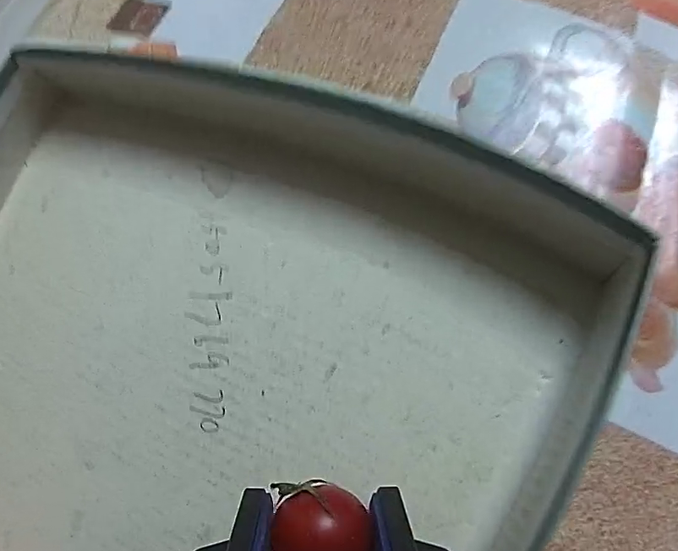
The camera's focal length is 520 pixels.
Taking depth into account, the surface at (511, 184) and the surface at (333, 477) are 85 millimetres apart.
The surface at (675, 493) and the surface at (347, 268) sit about 113 millimetres from each other.
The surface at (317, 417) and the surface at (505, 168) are 78 millimetres apart.
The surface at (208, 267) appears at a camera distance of 148 millimetres.
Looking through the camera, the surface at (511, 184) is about 116 millimetres away.
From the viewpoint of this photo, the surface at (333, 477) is 127 millimetres away.
